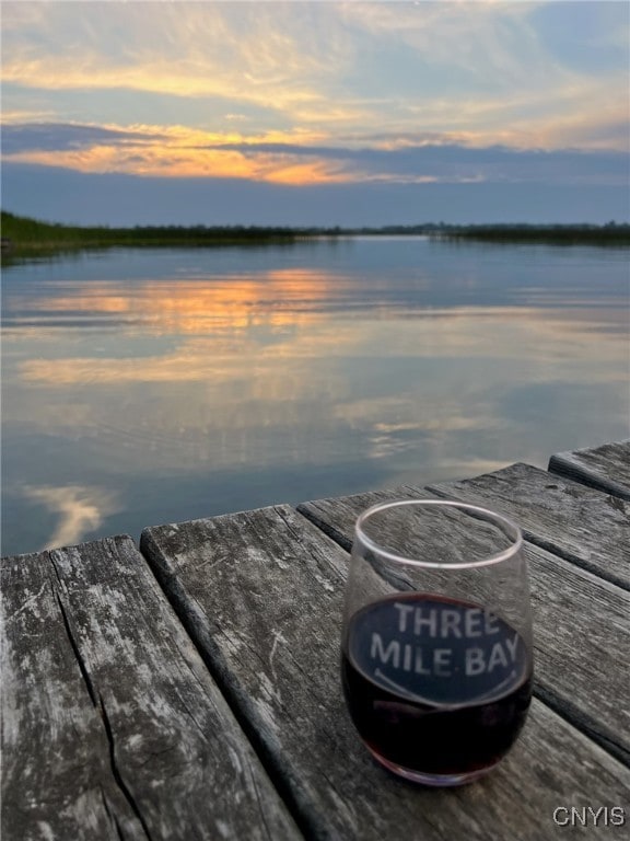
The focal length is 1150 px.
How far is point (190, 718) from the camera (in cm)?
57.1
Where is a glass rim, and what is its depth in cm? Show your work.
Position in the image: (438, 564)
Edges: (354, 529), (521, 540)
Apparent span = √((521 − 354)² + (540 − 529)²) = 167 px
Physical span ≈ 7.4 cm
Depth = focal length × physical span / apparent span = 1150 × 7.4 / 167 = 51.0 cm
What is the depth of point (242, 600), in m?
0.686
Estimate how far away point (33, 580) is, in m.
0.722
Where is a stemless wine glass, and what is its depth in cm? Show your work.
Position in the image: (438, 637)
Edges: (431, 499), (442, 784)
Apparent span = √((442 − 431)² + (784 − 499)²) = 285 px
Physical span ≈ 12.3 cm
Depth = focal length × physical span / apparent span = 1150 × 12.3 / 285 = 49.6 cm
